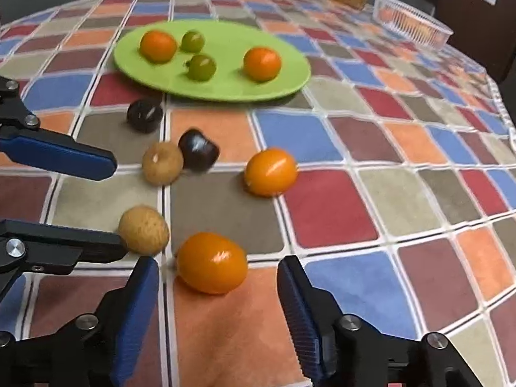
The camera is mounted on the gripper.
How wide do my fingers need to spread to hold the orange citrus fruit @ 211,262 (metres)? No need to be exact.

approximately 0.04m

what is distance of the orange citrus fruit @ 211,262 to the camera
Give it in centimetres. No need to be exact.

approximately 14cm

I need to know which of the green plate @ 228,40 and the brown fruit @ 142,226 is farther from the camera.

the green plate

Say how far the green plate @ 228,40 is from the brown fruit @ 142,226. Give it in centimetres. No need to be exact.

approximately 31cm

